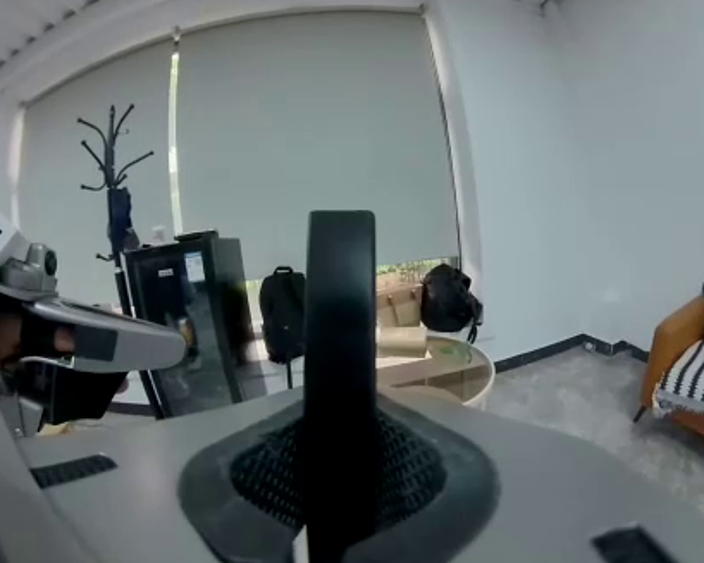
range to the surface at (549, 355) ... 168.1 cm
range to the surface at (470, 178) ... 142.4 cm
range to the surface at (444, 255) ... 168.7 cm
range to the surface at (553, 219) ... 147.5 cm
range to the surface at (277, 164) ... 149.4 cm
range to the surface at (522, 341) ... 161.6 cm
